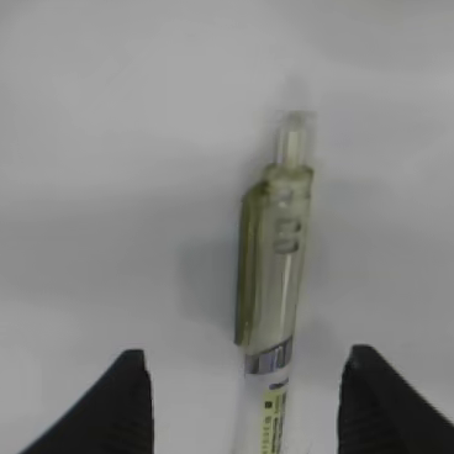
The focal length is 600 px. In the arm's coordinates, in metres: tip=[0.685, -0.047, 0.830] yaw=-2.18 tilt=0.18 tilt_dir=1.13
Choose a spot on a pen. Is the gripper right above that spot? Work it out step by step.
Pen: pixel (270, 337)
Going straight down, the gripper lands at: (258, 300)
Offset right in the image ≈ 0.004 m
Offset up in the image ≈ -0.009 m
Image right, in the arm's axes = (cos(yaw), sin(yaw)) = (cos(-2.18), sin(-2.18)) = (-0.572, -0.820)
Image up, in the arm's axes = (-sin(yaw), cos(yaw)) = (0.820, -0.572)
Move = offset right × image right + offset up × image up = 0.004 × (-0.572, -0.820) + (-0.009) × (0.820, -0.572) = (-0.010, 0.002) m
Goal = tip + move = (0.685, -0.047) + (-0.010, 0.002) = (0.675, -0.045) m
Length of the move = √((-0.010)² + 0.002²) = 0.010 m
Lined up (within 0.02 m)? 0.010 < 0.02, so yes
